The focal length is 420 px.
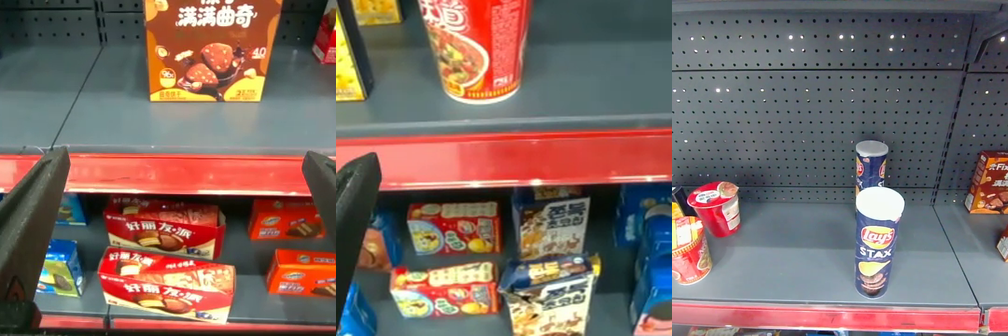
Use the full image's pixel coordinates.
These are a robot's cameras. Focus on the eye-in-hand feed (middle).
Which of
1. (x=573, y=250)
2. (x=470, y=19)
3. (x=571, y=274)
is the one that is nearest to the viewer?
(x=470, y=19)

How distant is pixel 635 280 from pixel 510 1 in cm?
52.7

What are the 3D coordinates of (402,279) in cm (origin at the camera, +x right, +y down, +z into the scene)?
(-14.4, 16.0, 58.4)

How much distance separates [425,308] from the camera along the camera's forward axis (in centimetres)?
60.6

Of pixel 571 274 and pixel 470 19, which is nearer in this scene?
pixel 470 19

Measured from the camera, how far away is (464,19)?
0.278m

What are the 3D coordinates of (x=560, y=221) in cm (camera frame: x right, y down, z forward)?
(8.4, 7.9, 60.8)

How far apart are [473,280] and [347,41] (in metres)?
0.377

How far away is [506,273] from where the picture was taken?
0.504 m

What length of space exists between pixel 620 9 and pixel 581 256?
0.949 ft

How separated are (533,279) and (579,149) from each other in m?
0.247

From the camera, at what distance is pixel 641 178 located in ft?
1.035

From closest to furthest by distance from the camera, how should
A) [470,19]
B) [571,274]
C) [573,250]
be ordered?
[470,19] → [571,274] → [573,250]

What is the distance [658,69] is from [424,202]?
46.8 centimetres

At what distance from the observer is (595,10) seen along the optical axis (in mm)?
445

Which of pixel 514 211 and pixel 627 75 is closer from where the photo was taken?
pixel 627 75

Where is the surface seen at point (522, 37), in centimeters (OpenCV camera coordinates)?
(1.4, -9.5, 30.9)

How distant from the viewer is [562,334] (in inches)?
22.44

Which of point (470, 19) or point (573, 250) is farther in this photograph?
point (573, 250)

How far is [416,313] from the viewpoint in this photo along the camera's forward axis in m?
0.614

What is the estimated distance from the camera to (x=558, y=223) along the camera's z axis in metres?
0.610

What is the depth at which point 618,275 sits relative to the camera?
67.2 cm

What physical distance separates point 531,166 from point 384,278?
0.470 m
